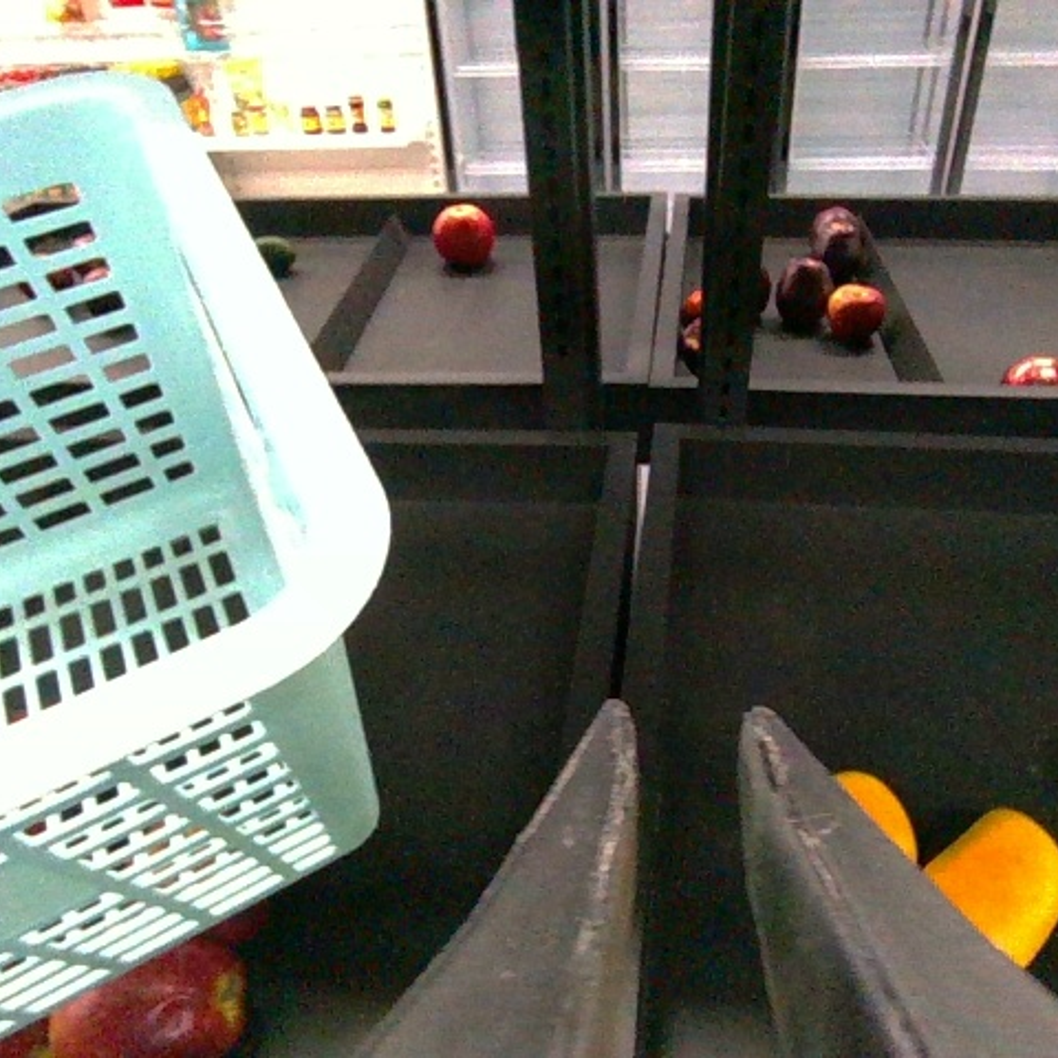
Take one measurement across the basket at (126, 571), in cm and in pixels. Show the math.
Actual span ≈ 31.3 cm
Opposite edges: (147, 82), (147, 955)
Span in pixels = 955 - 82 = 873 px
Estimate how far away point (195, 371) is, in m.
0.391
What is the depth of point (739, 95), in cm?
69.6
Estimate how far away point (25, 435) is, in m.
0.411
